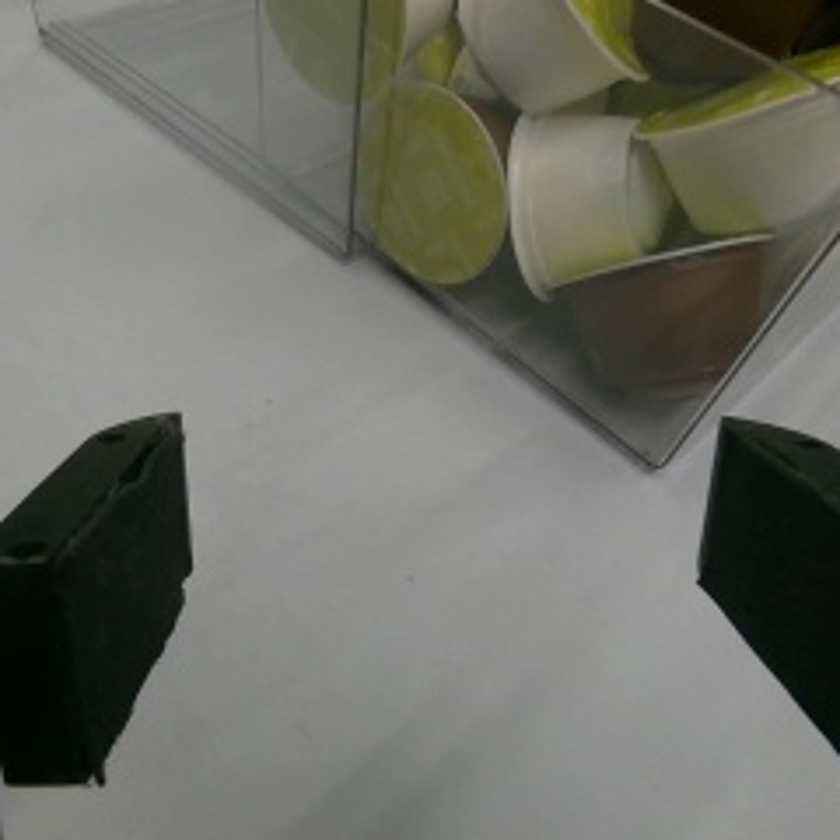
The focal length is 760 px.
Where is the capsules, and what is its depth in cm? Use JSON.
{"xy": [582, 194], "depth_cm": 23.3}
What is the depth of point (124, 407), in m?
0.242
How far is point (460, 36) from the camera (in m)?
0.236
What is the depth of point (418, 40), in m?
0.246
